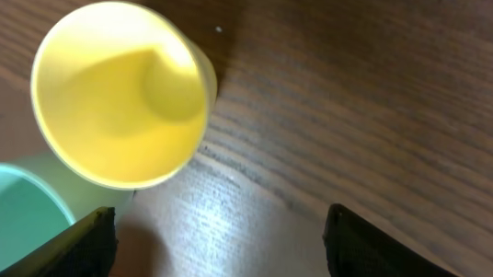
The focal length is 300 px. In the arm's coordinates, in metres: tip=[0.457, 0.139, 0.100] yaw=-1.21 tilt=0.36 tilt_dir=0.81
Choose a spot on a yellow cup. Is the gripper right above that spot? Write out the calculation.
Yellow cup: pixel (124, 83)
Going straight down, the gripper lands at: (239, 143)
Offset right in the image ≈ -0.069 m
Offset up in the image ≈ 0.040 m
Image right, in the arm's axes = (cos(yaw), sin(yaw)) = (cos(-1.21), sin(-1.21)) = (0.353, -0.936)
Image up, in the arm's axes = (-sin(yaw), cos(yaw)) = (0.936, 0.353)
Move = offset right · image right + offset up · image up = -0.069 · (0.353, -0.936) + 0.040 · (0.936, 0.353) = (0.013, 0.079) m
New position = tip + move = (0.457, 0.139) + (0.013, 0.079) = (0.470, 0.218) m
Length of the move = √(0.013² + 0.079²) = 0.080 m
Lined up (within 0.02 m)? 0.080 ≥ 0.02, so no
